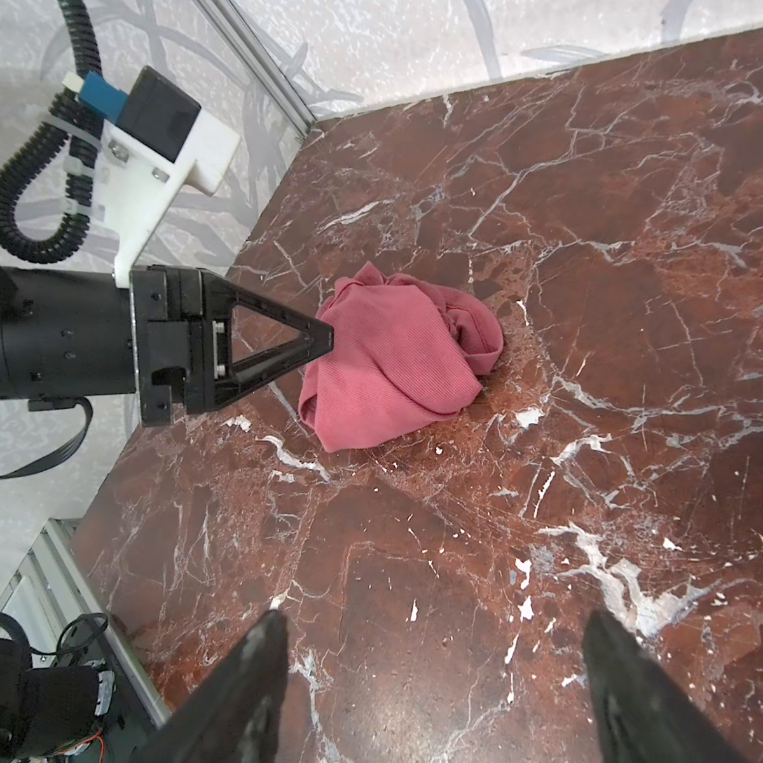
Prompt: Lateral shift needed to align the end effector with the cloth at [418, 335]? I need it in mm. No need to be exact. Use signs: + is left.
Response: 5

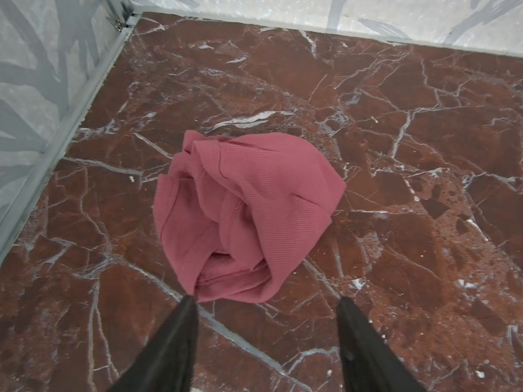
Prompt: Lateral shift needed to align the end effector with the cloth at [248, 196]? I need it in mm. No need to be exact. Count left as positive.
Response: 16

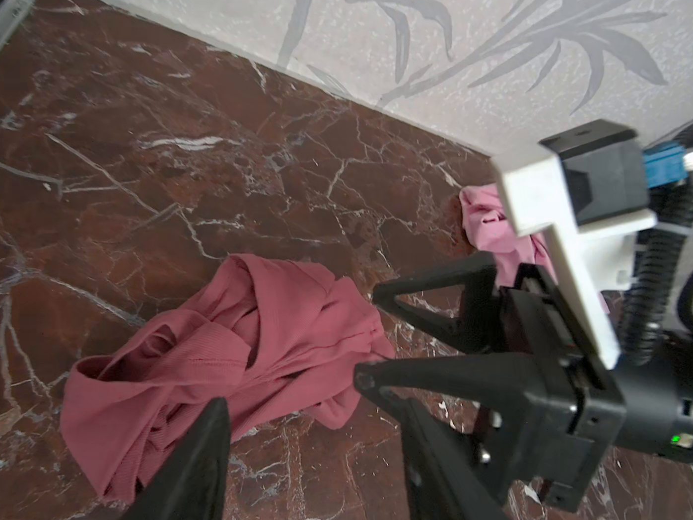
Prompt: Lateral shift needed to align the end effector with the cloth at [267, 342]? I need it in mm. No need to be exact. Use signs: + is left.
Response: 47

